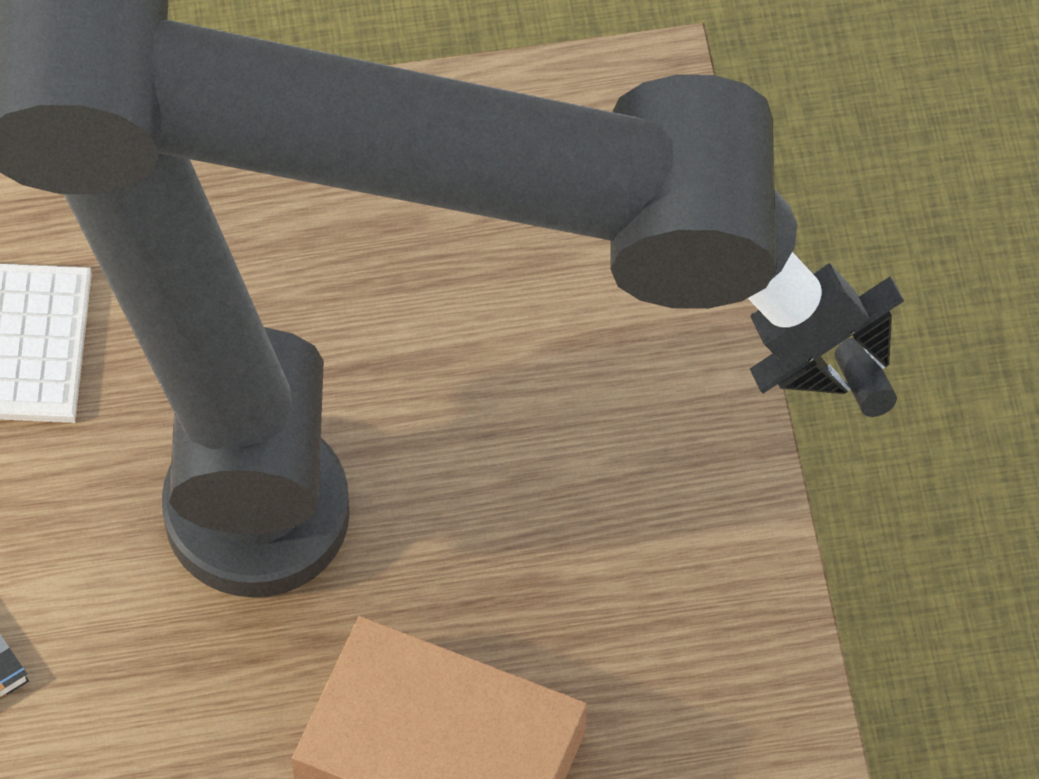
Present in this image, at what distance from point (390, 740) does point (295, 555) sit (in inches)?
6.88

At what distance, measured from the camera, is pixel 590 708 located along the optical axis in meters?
2.774

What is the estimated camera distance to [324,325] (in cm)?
291.7

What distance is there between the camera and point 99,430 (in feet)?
9.429

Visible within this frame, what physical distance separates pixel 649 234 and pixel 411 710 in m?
0.491

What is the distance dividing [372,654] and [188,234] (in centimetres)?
44.3

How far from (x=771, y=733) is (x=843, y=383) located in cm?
29.8

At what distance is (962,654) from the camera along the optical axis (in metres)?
3.618

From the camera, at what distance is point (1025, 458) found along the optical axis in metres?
3.715

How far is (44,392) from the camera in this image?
286.9 cm

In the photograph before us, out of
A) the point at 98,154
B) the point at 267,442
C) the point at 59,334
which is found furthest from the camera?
the point at 59,334

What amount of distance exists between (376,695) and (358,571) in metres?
0.139

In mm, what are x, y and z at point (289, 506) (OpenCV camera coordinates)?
(-165, 84, 2695)

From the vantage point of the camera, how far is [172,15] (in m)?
3.941

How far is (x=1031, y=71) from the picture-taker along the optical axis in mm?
3920

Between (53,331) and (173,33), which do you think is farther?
(53,331)

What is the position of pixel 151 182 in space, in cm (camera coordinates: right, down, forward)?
(-22.9, -12.9, 234.1)

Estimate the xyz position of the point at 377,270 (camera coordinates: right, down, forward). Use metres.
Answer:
(-0.111, -0.093, 2.940)

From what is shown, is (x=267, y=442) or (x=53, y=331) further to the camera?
(x=53, y=331)

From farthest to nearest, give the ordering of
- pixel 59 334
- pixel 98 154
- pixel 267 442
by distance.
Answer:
pixel 59 334
pixel 267 442
pixel 98 154

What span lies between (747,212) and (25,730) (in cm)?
72.6

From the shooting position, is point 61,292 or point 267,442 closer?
point 267,442

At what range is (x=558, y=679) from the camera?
2.784m
